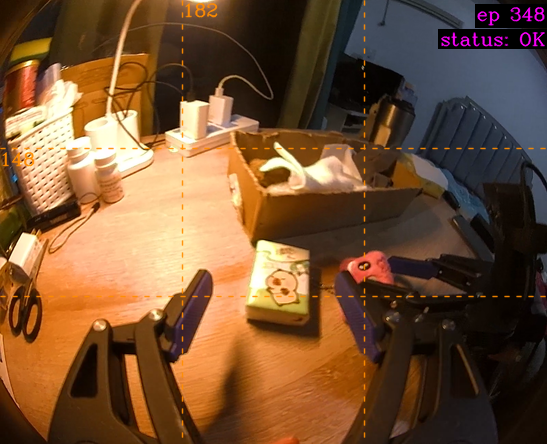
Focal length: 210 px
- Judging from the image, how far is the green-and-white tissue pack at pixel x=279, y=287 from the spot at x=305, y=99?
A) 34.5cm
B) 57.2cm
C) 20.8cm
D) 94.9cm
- D
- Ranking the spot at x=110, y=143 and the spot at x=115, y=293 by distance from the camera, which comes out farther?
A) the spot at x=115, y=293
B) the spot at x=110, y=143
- B
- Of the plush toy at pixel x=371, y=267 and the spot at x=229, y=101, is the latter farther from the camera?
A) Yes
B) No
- A
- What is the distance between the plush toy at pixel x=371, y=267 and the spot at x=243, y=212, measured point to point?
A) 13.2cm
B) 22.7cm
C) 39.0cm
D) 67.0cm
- A
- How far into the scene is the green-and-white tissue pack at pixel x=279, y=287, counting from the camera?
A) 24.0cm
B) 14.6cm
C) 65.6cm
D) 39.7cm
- B
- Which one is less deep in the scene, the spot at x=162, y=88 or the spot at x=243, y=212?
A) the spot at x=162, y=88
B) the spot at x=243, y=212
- B
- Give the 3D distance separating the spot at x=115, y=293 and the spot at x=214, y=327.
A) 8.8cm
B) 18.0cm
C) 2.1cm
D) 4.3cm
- A
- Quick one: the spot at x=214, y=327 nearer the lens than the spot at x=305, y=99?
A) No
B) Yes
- B
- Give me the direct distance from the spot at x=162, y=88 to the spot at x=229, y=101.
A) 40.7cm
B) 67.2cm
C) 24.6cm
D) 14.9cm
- C
